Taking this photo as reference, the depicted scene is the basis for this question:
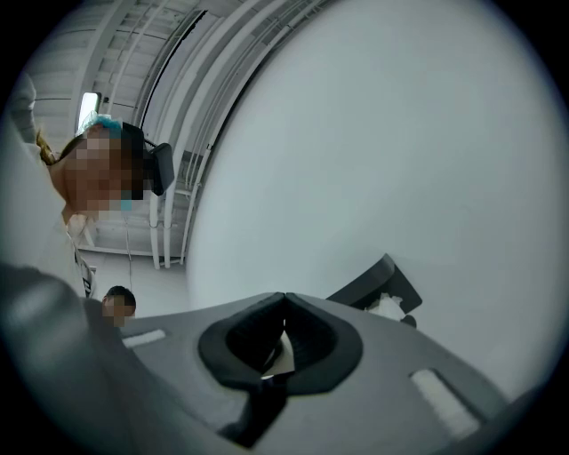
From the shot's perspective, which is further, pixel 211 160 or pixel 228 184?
pixel 211 160

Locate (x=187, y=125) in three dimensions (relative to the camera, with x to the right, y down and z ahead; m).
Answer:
(-0.921, -0.954, 0.921)

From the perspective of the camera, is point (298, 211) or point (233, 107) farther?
point (233, 107)

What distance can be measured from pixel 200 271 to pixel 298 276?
45.46 inches

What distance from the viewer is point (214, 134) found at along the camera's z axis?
1.092 meters

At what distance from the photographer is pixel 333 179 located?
0.969 ft

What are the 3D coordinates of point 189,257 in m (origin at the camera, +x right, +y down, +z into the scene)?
(-1.376, 0.445, 1.687)

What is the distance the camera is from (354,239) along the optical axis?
9.91 inches

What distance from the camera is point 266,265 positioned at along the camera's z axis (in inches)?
17.00

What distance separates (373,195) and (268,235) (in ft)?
1.042

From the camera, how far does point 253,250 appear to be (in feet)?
1.617

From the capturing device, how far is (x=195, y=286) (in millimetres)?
1262

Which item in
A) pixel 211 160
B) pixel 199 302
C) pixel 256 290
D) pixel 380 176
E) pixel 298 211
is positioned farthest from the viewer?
pixel 211 160

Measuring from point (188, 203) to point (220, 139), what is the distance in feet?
4.020

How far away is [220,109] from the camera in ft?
3.419

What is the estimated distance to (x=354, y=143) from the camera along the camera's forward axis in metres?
0.263

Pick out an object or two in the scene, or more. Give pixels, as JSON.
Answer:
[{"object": "holder", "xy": [381, 283]}]

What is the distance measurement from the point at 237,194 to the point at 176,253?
2376 millimetres
